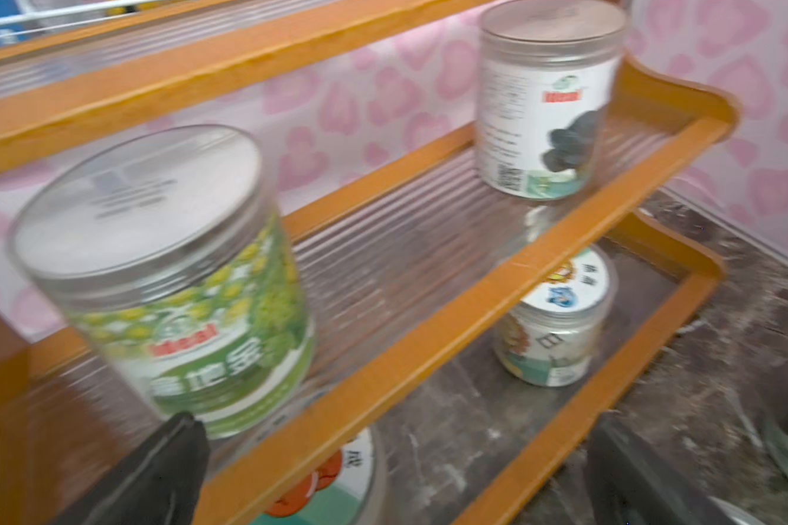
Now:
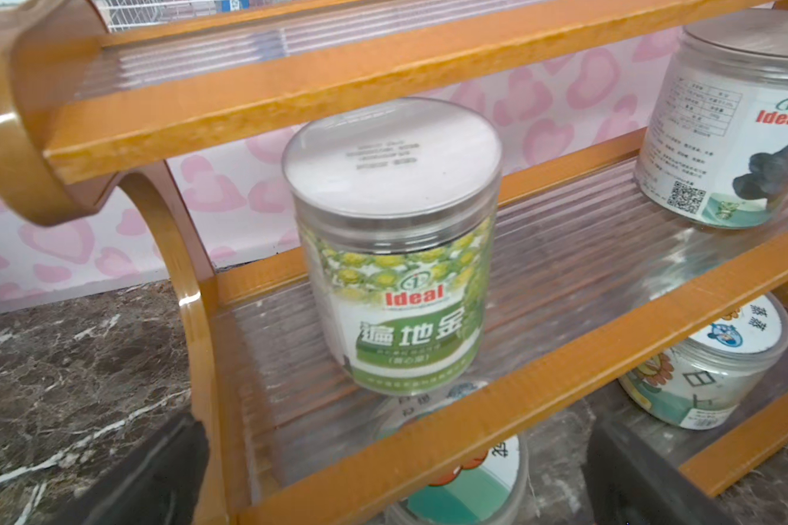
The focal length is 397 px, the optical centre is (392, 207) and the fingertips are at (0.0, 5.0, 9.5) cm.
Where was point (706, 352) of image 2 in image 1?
[548, 316]
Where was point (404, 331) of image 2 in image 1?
[190, 376]
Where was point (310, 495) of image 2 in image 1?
out of view
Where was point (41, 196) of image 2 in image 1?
out of view
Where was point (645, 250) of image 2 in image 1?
[478, 234]
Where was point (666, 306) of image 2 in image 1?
[486, 286]
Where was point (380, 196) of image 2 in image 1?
[113, 247]
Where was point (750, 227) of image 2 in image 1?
[568, 195]
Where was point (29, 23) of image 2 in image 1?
out of view
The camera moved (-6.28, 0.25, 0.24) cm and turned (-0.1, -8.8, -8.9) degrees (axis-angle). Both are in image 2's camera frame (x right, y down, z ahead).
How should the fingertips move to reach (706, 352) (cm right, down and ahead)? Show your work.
Match in image 1: (548, 316)
Lens distortion: small
Corrected for the turn = (548, 316) rotated by (0.1, 8.8, 8.9) degrees = (602, 353)
Shift in x = 602 − 706 = -104 px
Pixels from centre = 602 − 392 = 210 px
Depth = (focal length × move right − pixels from centre × move ahead) / shift = (397 × (-6.28) − 210 × 0.24) / (-104) = (-2493.16 − 50.4) / (-104) = -2543.56 / (-104) = 24.5 cm
Right of the camera ≈ 19.5 cm
Down from the camera ≈ 8.3 cm
Offset = (right, down, depth) − fingertips = (19.5, 8.3, 24.5) − (0.0, 5.0, 9.5) = (19.5, 3.3, 15.0) cm
Between the fingers? no
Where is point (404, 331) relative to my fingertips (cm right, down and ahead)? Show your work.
Match in image 1: (190, 376)
Lens distortion: small
Corrected for the turn = (190, 376) rotated by (0.1, 8.8, 8.9) degrees = (240, 338)
Shift in x = 240 − 404 = -164 px
Pixels from centre = 240 − 392 = -152 px
Depth = (focal length × move right − pixels from centre × move ahead) / shift = (397 × (-6.28) − (-152) × 0.24) / (-164) = (-2493.16 − (-36.48)) / (-164) = -2456.68 / (-164) = 15.0 cm
Right of the camera ≈ 0.5 cm
Down from the camera ≈ 4.3 cm
Offset = (right, down, depth) − fingertips = (0.5, 4.3, 15.0) − (0.0, 5.0, 9.5) = (0.5, -0.7, 5.5) cm
Between the fingers? no
